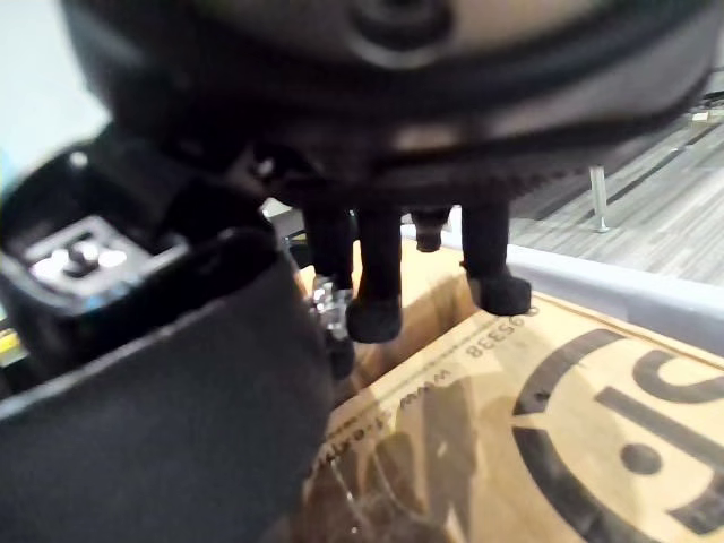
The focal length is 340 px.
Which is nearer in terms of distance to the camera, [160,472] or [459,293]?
[160,472]

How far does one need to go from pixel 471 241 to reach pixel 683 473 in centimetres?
8.1

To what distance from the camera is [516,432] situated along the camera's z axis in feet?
0.36

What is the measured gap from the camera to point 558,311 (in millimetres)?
141

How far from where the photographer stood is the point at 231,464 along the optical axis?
56 millimetres

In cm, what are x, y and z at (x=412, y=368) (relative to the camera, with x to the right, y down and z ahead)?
(1.9, 4.0, 14.9)

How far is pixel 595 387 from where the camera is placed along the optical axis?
11.0 centimetres

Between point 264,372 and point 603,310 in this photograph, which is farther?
point 603,310

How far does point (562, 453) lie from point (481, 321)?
64 mm

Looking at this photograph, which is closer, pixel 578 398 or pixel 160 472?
pixel 160 472

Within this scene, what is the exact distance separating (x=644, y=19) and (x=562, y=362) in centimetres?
10.7

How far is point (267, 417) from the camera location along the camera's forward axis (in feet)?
0.20

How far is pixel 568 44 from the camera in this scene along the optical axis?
4.3 cm

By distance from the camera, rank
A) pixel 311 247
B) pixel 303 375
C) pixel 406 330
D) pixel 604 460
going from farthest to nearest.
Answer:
pixel 406 330, pixel 311 247, pixel 604 460, pixel 303 375

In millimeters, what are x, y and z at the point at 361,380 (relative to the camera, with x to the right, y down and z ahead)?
(-4, 52, 173)

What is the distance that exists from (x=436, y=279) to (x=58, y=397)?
0.553ft

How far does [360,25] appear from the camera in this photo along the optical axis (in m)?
0.04

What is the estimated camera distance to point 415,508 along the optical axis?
10.3cm

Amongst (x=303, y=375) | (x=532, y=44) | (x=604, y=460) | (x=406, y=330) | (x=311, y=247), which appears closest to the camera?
(x=532, y=44)

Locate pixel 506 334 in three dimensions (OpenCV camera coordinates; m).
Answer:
(0.057, 0.024, 0.143)

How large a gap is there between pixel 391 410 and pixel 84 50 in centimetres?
13.3

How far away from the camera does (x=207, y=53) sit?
4.8 cm

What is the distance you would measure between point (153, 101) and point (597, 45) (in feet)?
0.21
